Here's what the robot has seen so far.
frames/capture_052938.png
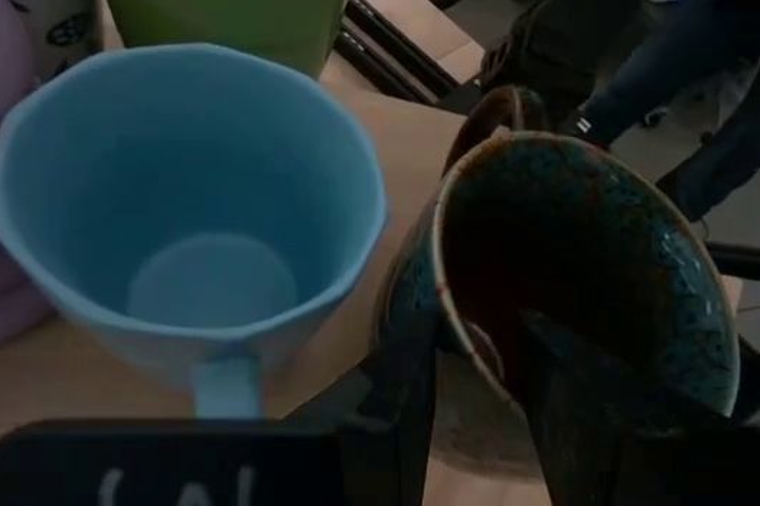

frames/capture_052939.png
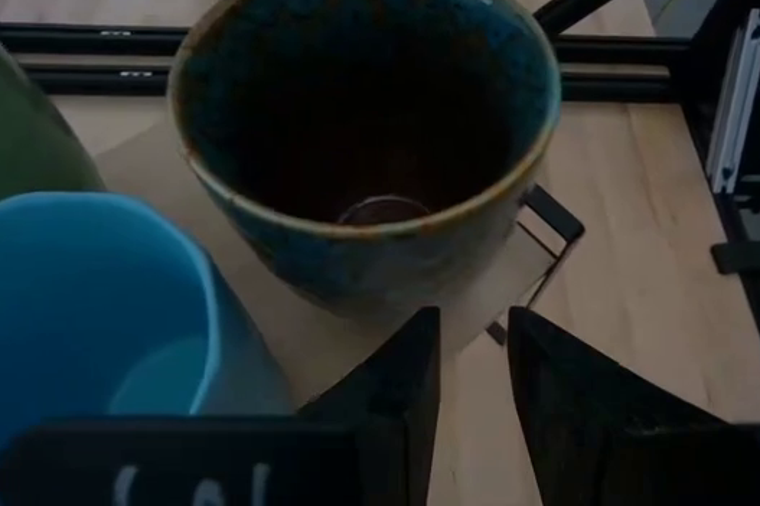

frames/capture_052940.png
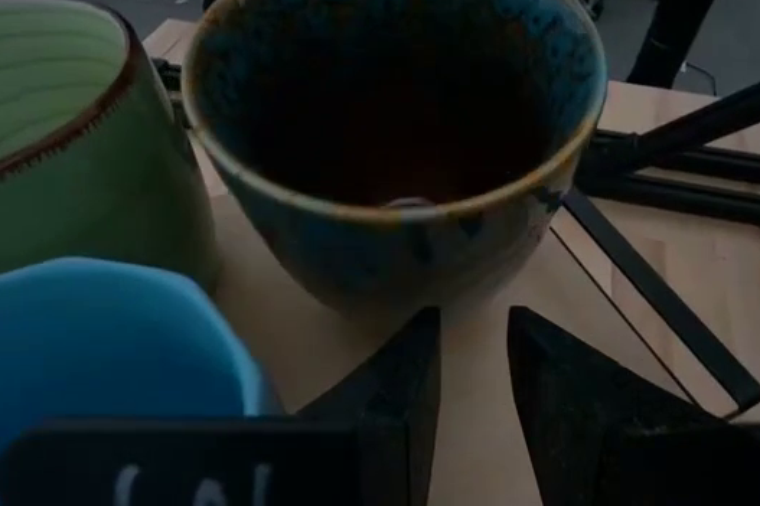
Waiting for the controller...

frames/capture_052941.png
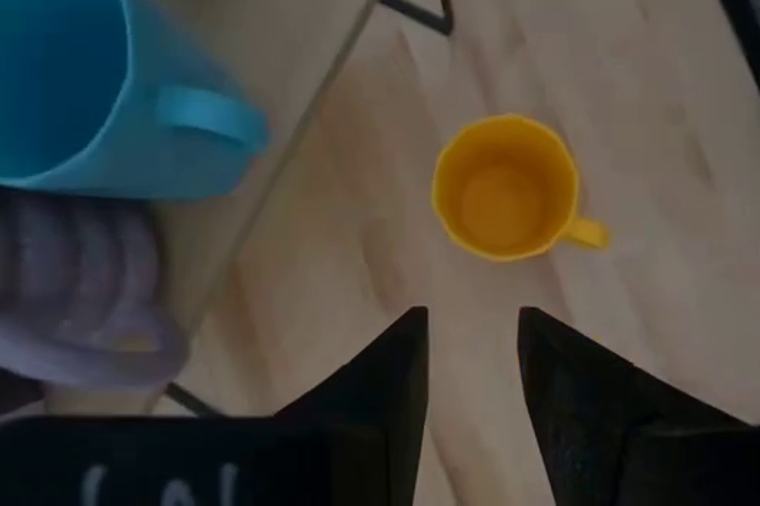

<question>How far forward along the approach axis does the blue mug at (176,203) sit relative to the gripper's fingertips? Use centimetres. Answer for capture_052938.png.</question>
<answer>6.7 centimeters from the fingertips.</answer>
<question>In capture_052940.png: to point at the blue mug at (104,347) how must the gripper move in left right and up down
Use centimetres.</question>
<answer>Adjust 8.8 centimeters left and 0.3 centimeters down.</answer>
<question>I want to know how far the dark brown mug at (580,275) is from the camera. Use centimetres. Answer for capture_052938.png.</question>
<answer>Around 18.4 centimeters.</answer>
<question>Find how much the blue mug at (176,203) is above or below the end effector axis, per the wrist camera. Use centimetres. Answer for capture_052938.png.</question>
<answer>Just 1.4 centimeters up.</answer>
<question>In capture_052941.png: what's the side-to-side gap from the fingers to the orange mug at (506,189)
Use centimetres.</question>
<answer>4.3 centimeters right, more or less.</answer>
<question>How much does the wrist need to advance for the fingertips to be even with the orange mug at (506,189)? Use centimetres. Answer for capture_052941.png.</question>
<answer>That'd be 27.1 centimeters.</answer>
